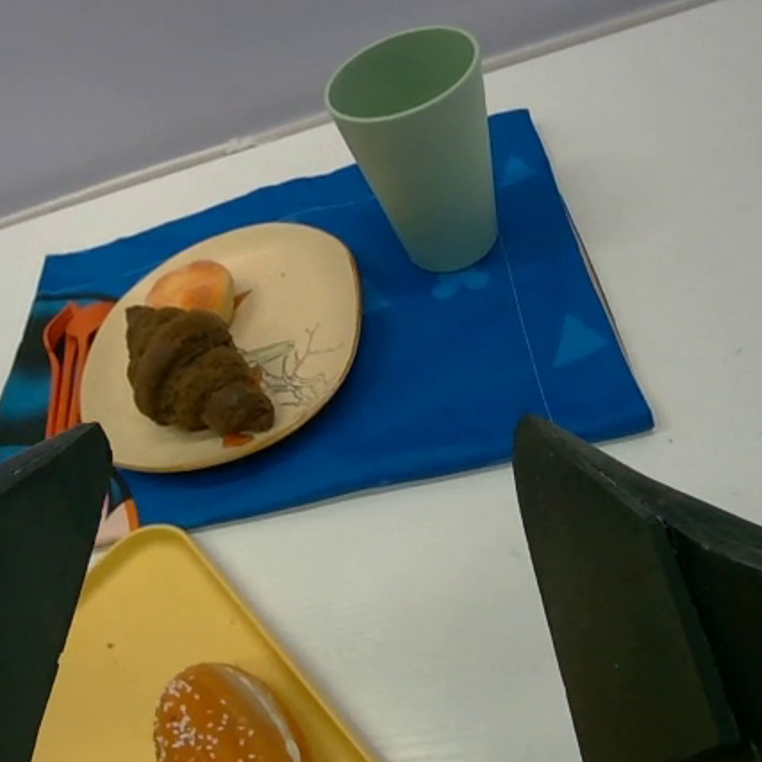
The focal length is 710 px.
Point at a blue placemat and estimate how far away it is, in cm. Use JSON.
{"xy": [479, 347], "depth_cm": 40.1}
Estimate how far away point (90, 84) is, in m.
0.634
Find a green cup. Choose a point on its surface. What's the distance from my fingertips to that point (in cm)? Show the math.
Where the fingertips would meet: pixel (308, 439), depth ≈ 14.9 cm
Green cup: pixel (427, 65), depth ≈ 40.8 cm
Ahead = object depth − fingertip depth = 40.8 − 14.9 = 25.9 cm
Right of the fingertips ≈ 6.0 cm
Down from the fingertips ≈ -18.3 cm
Distance = √(ahead² + right² + down²) = √(25.9² + 6.0² + (-18.3)²) = 32.3 cm
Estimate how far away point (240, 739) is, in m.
0.267
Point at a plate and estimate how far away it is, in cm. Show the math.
Location: (297, 325)
Edge pixels: (85, 419), (358, 282)
Span in pixels = √((358 − 85)² + (419 − 282)²) = 305 px
True span ≈ 19.3 cm
Distance = focal length × true span ÷ span in pixels = 710 × 19.3 ÷ 305 = 44.9 cm
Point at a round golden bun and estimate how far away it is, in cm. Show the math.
Location: (220, 721)
Edge pixels: (156, 717), (291, 717)
Span in pixels = 291 − 156 = 135 px
True span ≈ 5.5 cm
Distance = focal length × true span ÷ span in pixels = 710 × 5.5 ÷ 135 = 28.9 cm
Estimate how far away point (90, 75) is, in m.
0.627
